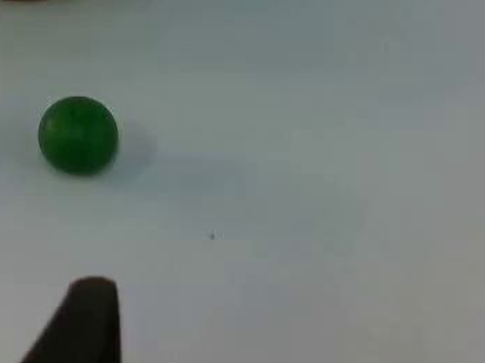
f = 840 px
Prompt: To hide the ball, which half of the photo should you cover, the left or right?
Response: left

Prompt: Which image half, right or left, should the arm drop a lid in so it shares a side with the ball?
Response: left

